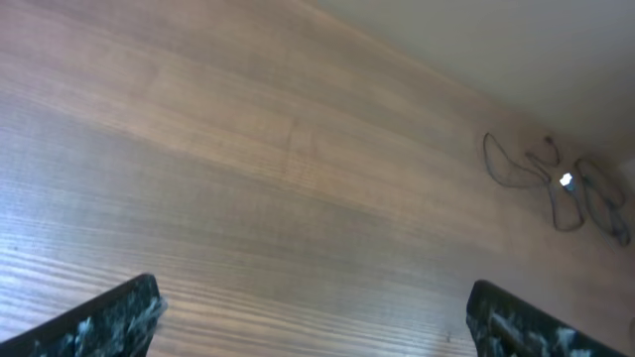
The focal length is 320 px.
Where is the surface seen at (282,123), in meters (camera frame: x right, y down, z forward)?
(-0.044, -0.069, 0.399)

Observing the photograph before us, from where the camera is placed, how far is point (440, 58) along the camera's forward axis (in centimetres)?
65.8

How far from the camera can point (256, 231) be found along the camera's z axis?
316mm

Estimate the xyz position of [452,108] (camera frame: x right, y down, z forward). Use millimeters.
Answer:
(257, -135, 612)

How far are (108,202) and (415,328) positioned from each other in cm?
32.3

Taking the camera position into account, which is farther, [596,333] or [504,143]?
[504,143]

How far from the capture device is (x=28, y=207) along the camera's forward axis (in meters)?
0.242

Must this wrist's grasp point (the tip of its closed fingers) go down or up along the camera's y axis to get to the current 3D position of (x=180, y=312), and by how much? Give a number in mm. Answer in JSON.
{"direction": "down", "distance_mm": 72}

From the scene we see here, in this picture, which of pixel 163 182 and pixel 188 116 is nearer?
pixel 163 182

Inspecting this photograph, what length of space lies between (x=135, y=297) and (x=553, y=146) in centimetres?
89.8

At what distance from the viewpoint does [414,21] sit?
1.961 ft

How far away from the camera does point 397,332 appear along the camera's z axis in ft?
1.088

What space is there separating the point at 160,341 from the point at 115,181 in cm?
13.9

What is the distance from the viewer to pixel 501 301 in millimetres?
79

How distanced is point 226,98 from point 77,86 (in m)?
0.143

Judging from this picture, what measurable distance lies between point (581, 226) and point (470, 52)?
15.99 inches

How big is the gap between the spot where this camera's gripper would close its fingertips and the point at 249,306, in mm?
209

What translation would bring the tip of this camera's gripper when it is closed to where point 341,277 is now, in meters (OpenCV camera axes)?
(0.025, 0.068, 0.239)

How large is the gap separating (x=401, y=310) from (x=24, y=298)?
1.059 feet

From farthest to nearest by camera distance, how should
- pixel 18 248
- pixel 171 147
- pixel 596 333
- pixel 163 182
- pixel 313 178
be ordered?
pixel 596 333 > pixel 313 178 > pixel 171 147 > pixel 163 182 > pixel 18 248

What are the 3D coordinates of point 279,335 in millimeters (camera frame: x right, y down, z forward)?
(-34, 136, 280)

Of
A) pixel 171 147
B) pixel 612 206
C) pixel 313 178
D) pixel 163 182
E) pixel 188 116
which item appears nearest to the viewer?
pixel 163 182

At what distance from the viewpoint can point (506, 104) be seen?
0.737m

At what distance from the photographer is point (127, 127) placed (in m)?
0.308

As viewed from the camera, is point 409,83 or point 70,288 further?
point 409,83

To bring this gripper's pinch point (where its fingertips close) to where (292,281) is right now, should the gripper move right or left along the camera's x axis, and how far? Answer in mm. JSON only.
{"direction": "left", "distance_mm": 24}

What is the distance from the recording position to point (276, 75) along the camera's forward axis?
17.20 inches
